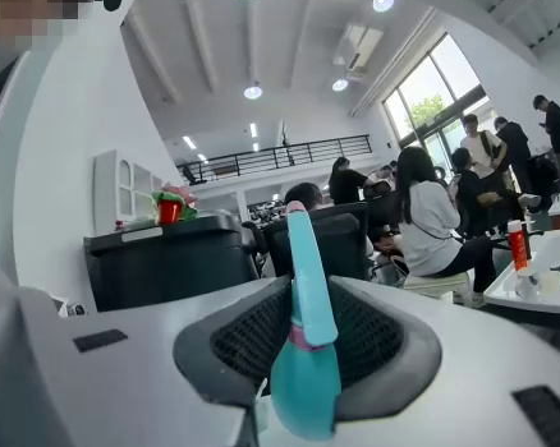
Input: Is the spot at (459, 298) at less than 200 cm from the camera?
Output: Yes
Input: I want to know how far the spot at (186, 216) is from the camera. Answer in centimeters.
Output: About 62.8 cm
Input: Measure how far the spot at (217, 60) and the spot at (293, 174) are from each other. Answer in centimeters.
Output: About 423.4 cm
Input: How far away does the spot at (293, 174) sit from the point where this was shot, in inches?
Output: About 240.2 in
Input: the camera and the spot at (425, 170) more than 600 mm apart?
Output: Yes
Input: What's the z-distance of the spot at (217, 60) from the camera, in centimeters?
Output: About 435.0 cm
